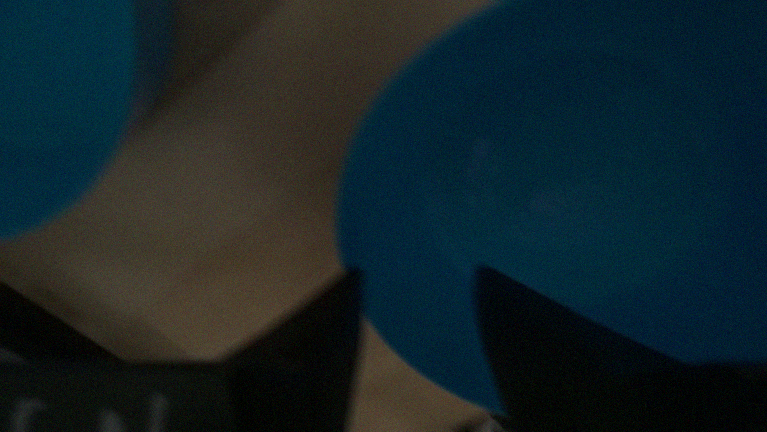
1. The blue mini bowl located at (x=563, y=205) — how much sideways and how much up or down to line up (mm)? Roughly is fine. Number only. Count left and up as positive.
-52, 13
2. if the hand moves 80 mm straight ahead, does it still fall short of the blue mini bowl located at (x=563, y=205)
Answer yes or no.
No.
